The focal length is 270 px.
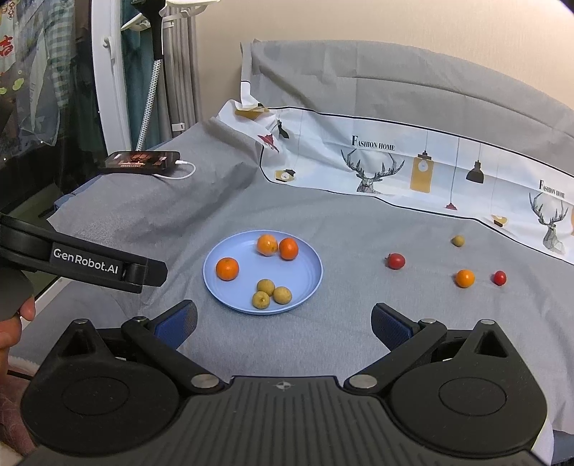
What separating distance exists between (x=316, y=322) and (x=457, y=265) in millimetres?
325

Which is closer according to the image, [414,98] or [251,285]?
[251,285]

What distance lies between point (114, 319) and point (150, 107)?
2.360ft

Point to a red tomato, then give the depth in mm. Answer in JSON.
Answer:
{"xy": [395, 261], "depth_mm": 463}

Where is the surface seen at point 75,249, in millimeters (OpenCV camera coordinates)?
(-120, 5, 119)

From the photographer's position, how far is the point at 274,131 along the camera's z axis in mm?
740

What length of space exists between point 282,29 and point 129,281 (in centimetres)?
100.0

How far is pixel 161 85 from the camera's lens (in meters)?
0.774

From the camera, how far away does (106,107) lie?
859 mm

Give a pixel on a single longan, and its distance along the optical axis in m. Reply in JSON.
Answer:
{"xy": [457, 241], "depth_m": 0.509}

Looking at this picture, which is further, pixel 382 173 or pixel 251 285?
pixel 382 173

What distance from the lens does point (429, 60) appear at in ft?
1.772

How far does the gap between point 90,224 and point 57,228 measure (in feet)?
0.217

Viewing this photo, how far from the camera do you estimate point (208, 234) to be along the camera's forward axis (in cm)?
53.5

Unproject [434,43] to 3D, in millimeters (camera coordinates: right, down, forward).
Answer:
(475, -625, 580)

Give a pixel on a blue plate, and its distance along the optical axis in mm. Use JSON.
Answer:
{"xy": [309, 269], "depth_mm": 458}

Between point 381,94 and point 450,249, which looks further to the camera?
point 381,94

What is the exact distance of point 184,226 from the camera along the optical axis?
483mm

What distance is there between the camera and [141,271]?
0.143 metres

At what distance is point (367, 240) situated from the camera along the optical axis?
536 mm
